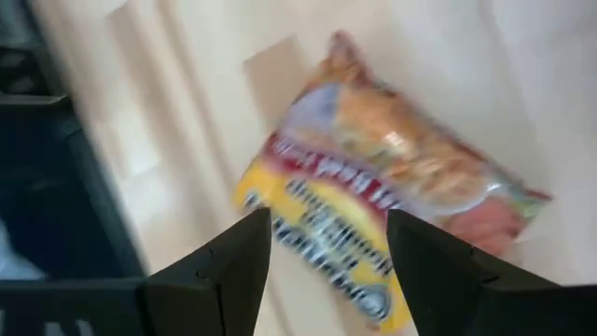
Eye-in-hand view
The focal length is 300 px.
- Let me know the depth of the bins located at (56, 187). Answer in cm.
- 24.5cm
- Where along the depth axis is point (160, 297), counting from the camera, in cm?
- 3.8cm
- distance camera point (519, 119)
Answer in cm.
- 13.3cm
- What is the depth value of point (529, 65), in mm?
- 132mm
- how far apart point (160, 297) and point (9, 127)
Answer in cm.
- 31.0cm
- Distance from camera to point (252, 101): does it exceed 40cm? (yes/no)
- no
